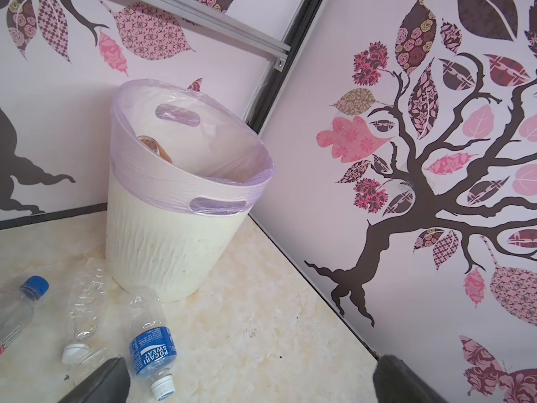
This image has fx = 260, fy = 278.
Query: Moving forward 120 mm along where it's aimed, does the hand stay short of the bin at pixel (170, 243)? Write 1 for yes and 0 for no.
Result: 1
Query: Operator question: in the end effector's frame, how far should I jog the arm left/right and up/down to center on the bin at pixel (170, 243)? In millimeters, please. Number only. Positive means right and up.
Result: (-120, -120)
